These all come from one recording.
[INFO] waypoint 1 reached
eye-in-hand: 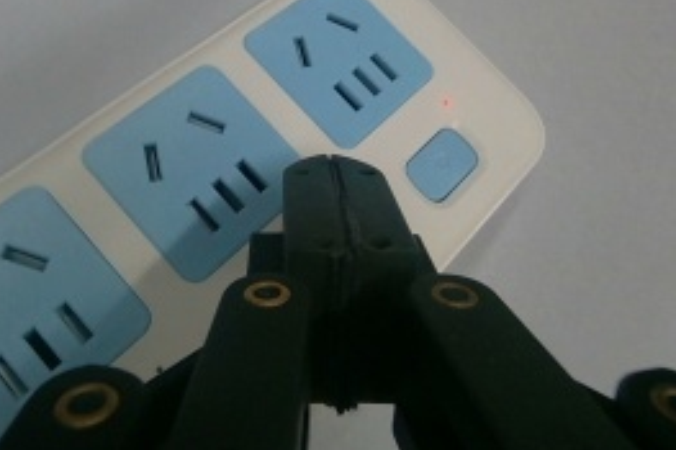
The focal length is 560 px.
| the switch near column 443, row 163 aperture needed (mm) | 12 |
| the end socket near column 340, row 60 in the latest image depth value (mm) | 127 |
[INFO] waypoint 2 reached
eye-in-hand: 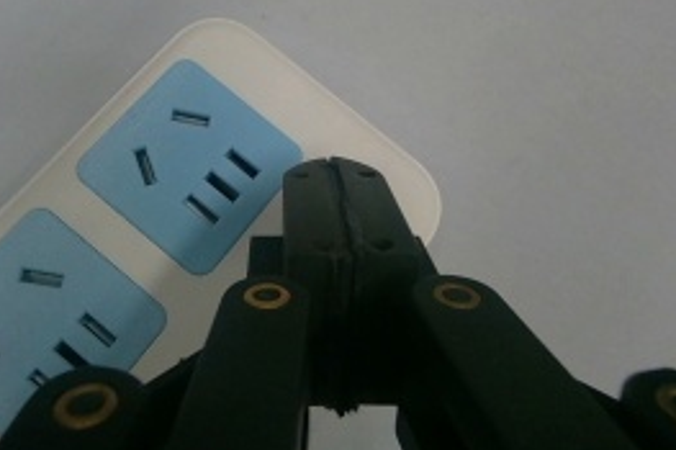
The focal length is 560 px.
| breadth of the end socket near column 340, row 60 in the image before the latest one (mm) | 34 |
